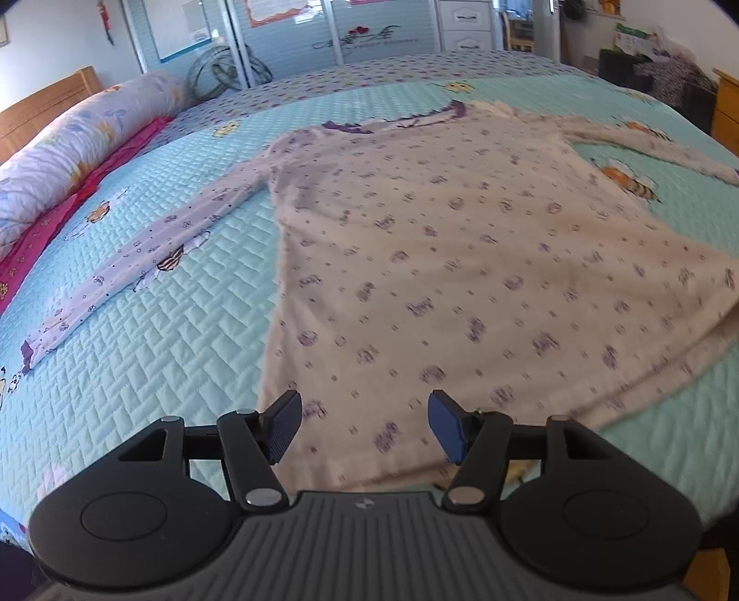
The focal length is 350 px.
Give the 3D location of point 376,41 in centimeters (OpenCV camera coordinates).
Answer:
(8.5, -169.0, 166.2)

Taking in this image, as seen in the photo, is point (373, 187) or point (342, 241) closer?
point (342, 241)

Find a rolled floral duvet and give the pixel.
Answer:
(78, 153)

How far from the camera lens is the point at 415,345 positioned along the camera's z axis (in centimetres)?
20.8

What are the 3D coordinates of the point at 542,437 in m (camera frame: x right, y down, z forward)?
(0.049, 0.034, 0.080)

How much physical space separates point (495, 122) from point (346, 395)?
47.9 centimetres

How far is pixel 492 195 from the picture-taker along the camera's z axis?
30.5cm

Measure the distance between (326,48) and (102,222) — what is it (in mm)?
1932

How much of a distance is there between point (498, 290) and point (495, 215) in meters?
0.095

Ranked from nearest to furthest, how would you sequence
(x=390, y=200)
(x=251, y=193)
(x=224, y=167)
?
1. (x=390, y=200)
2. (x=251, y=193)
3. (x=224, y=167)

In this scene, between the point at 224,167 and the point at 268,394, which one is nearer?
the point at 268,394

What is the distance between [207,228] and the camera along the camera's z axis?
37.8 centimetres

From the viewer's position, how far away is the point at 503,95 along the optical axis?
0.557 meters

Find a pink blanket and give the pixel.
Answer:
(55, 217)

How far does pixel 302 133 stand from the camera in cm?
50.3

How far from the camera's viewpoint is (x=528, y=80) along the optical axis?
2.128 ft

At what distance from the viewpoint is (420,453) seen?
16.1 cm

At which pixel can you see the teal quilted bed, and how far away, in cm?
(153, 351), 25.2 cm

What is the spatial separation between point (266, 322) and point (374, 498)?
20.6 centimetres

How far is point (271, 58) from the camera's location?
173.1 cm

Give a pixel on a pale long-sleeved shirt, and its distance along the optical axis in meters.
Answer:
(439, 258), 0.256 meters
